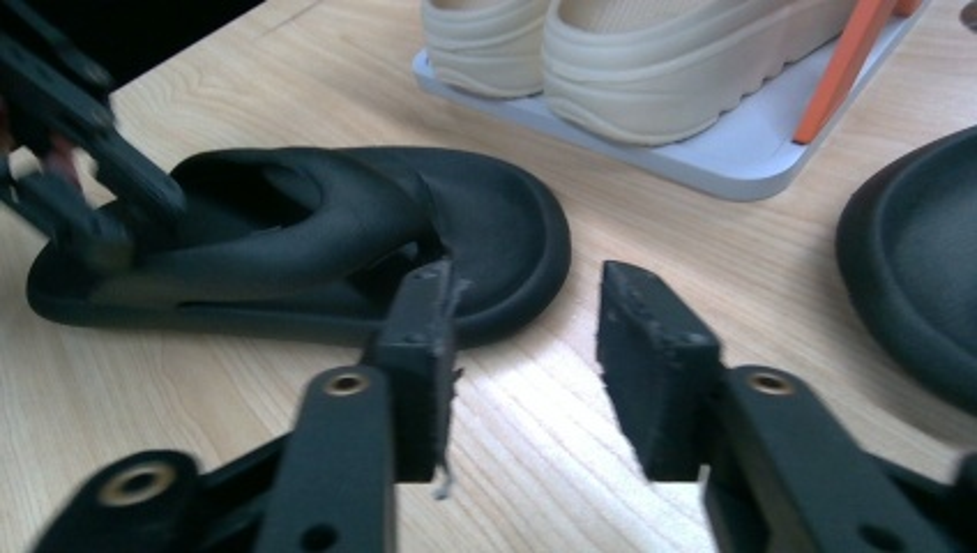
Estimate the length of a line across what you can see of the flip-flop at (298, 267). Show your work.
Actual span ≈ 7.8 cm
Edges: (297, 336), (300, 148)
Apparent span = √((300 - 297)² + (336 - 148)²) = 188 px
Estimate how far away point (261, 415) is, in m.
0.20
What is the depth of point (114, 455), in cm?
21.0
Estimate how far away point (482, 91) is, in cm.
27.4
